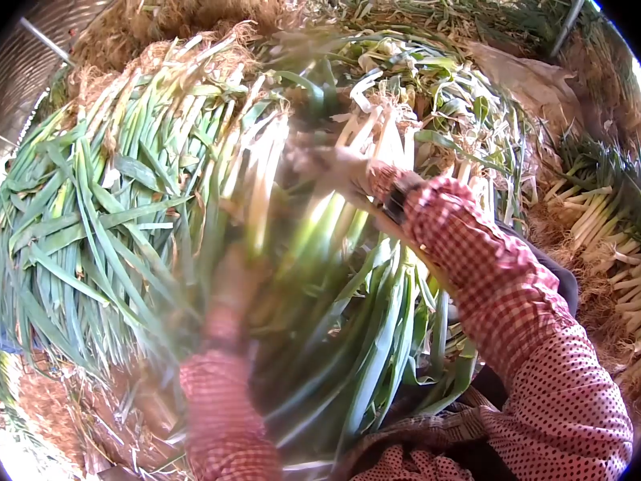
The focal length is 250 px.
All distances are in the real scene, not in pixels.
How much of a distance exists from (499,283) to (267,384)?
357mm

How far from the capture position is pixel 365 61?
63.9 cm

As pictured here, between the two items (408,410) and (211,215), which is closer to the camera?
(408,410)

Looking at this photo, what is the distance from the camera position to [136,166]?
0.374 metres

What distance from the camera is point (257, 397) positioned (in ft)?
1.103

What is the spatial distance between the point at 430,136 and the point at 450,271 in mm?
330

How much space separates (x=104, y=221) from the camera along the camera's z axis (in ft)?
1.092

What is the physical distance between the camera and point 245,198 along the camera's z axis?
505 millimetres

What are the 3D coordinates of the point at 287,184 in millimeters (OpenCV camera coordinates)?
(-91, -157, 675)

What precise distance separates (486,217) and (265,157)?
43.1cm

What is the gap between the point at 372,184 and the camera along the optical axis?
0.300 metres

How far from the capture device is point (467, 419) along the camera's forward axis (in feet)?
0.609

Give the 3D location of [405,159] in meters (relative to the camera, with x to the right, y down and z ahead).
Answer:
(0.169, -0.161, 0.450)

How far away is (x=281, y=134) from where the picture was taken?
1.730 ft

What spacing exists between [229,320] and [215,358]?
60mm

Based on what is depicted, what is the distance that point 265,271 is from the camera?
399 millimetres

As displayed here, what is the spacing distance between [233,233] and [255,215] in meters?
0.088

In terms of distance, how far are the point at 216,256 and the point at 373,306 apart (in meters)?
0.294

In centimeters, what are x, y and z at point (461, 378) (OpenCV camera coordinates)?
(23.2, 22.0, 30.8)

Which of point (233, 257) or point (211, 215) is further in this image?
point (211, 215)
